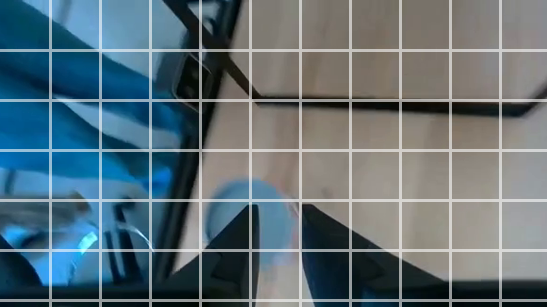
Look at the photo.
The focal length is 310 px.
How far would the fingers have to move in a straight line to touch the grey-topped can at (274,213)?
9.8 cm in a straight line.
